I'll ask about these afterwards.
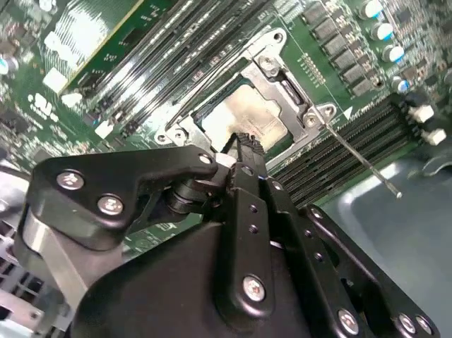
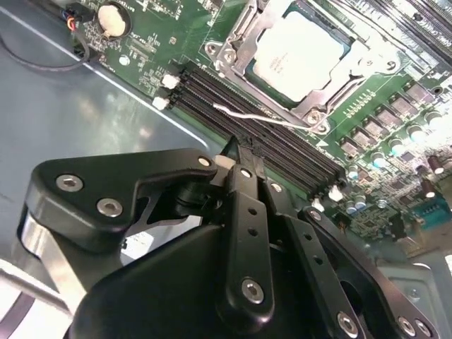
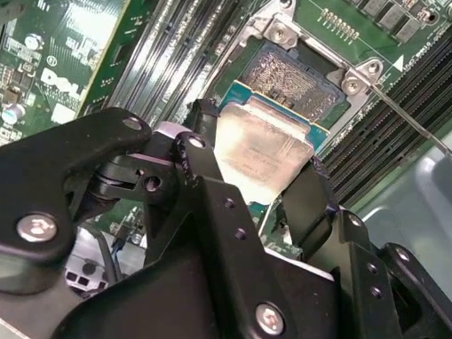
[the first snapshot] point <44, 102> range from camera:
17 cm.
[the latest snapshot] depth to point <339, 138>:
20 cm.
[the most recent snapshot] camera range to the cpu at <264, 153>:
14 cm.
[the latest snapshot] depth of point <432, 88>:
18 cm.
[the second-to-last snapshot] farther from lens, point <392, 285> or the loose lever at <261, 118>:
The loose lever at <261, 118>.
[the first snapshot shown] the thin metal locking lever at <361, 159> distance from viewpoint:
19 cm.
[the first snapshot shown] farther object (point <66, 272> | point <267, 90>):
Point <267, 90>.
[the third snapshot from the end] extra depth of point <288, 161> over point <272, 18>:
4 cm.
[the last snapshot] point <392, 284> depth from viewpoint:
10 cm.
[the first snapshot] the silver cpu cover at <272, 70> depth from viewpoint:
16 cm.
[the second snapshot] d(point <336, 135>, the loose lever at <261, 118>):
5 cm.
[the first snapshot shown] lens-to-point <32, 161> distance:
20 cm.
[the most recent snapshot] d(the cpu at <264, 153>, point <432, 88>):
10 cm.
